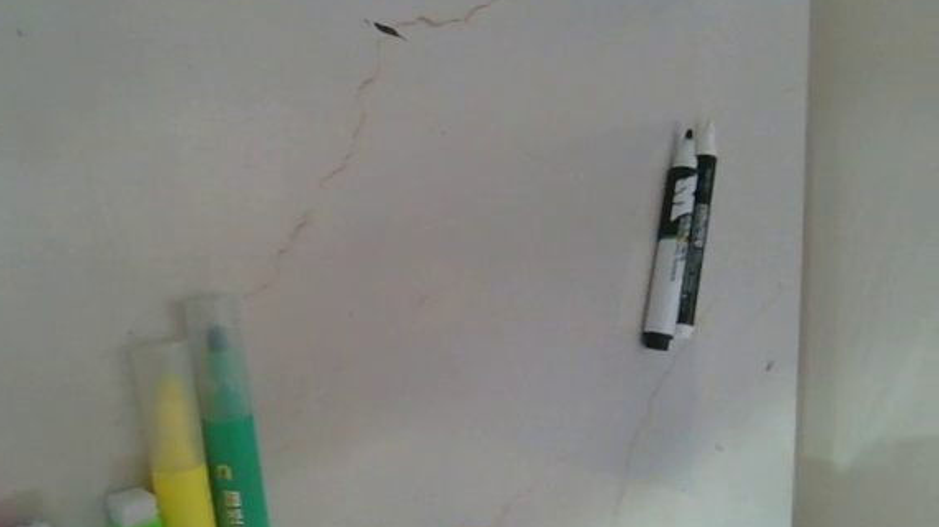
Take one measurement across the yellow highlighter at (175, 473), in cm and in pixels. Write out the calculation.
Actual size: about 1.5 cm
Edges: (151, 477), (207, 468)
Size in pixels = sqrt((207 - 151)^2 + (477 - 468)^2) = 57 px
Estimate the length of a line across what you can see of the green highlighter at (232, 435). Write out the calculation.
Actual size: about 1.4 cm
Edges: (205, 440), (254, 432)
Size in pixels = sqrt((254 - 205)^2 + (440 - 432)^2) = 50 px
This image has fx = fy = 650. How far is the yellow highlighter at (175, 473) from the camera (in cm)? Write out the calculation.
Depth = focal length * actual size / size in pixels = 650 * 1.5 / 57 = 17.1 cm
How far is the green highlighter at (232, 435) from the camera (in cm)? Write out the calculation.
Depth = focal length * actual size / size in pixels = 650 * 1.4 / 50 = 18.2 cm
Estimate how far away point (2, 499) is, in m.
0.159
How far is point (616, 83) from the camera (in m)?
0.337
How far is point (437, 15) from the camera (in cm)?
24.9
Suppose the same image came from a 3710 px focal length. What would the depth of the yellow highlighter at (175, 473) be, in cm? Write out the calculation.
Depth = focal length * actual size / size in pixels = 3710 * 1.5 / 57 = 97.6 cm
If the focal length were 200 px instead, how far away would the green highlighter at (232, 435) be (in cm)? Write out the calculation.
Depth = focal length * actual size / size in pixels = 200 * 1.4 / 50 = 5.6 cm
